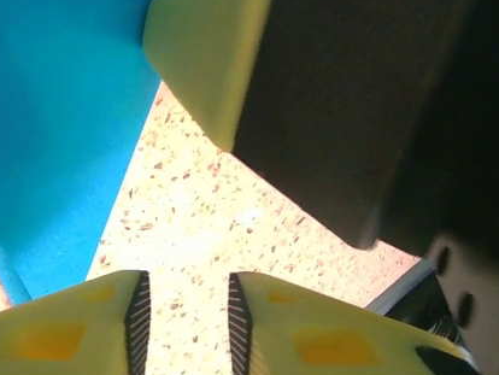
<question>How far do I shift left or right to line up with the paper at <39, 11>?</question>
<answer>The horizontal offset in the image from the tool tip to the paper at <39, 11> is 1.3 inches left.</answer>
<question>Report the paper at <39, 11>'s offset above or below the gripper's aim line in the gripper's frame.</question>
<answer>Measured in the wrist cam image, the paper at <39, 11>'s vertical distance from the end effector's aim line is 1.9 inches up.</answer>
